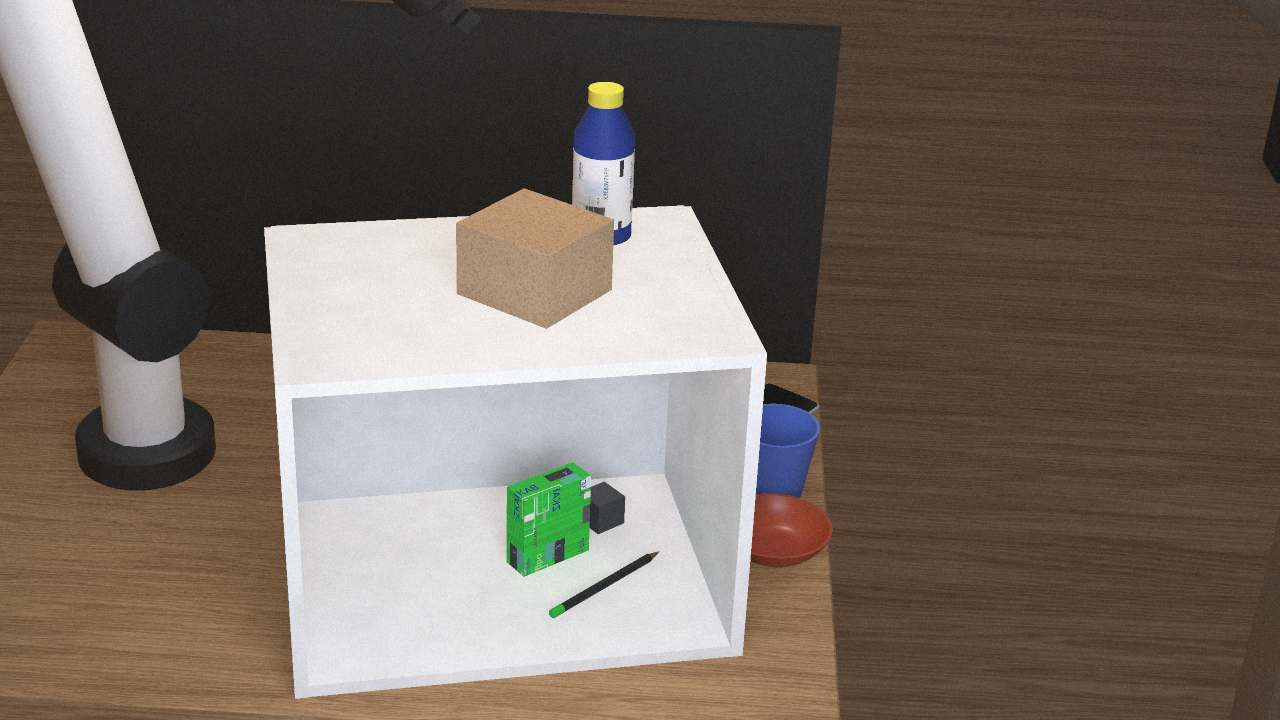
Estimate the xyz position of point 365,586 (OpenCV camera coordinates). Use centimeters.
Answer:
(-24.7, 20.4, 172.7)

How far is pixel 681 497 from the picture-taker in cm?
183.4

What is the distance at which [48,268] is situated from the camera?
4215mm

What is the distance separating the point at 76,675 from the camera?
5.322 feet

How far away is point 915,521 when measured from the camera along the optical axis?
3.482 m

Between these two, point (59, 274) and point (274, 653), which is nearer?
point (274, 653)

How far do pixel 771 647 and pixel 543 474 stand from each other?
258mm

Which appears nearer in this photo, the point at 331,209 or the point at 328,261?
the point at 328,261

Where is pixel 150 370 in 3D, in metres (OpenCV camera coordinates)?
(-0.468, 0.010, 1.835)

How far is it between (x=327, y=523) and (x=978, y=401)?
2.277 meters

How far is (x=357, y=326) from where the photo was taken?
1544 millimetres

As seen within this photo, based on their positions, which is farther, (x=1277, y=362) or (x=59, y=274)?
(x=1277, y=362)

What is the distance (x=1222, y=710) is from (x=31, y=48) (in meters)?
2.187

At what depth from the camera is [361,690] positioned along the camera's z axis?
1617mm

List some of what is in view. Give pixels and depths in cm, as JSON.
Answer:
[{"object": "box", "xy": [548, 518], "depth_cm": 173.5}, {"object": "cube", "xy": [606, 508], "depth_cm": 180.3}]

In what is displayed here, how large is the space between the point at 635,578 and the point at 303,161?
80.8cm

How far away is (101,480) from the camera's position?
1.866 m

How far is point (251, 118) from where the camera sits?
7.476ft
